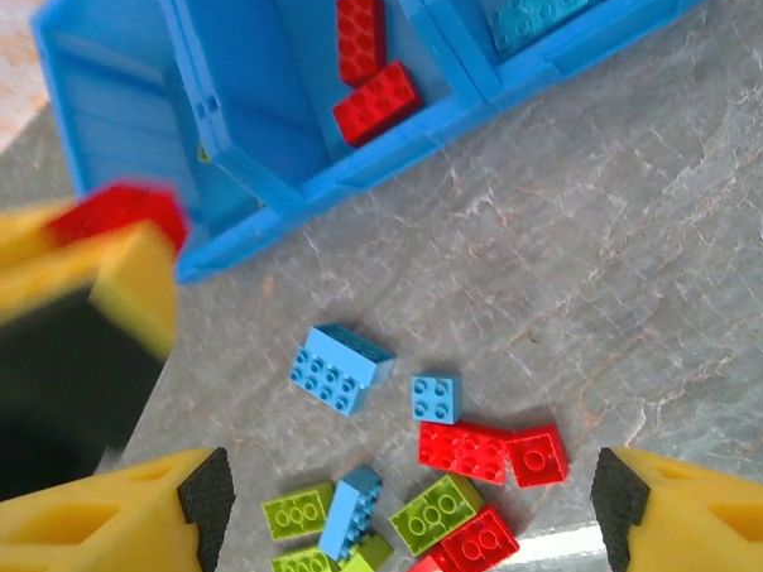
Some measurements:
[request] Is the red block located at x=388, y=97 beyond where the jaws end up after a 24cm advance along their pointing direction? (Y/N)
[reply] Y
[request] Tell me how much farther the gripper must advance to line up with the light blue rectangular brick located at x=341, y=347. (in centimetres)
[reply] 24.3cm
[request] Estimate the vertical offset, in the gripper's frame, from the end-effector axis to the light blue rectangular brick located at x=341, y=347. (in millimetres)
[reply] 133mm down
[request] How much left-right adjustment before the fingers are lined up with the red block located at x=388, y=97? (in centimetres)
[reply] 1.6cm to the left
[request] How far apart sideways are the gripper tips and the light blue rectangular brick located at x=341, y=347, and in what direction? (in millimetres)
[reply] 51mm to the left
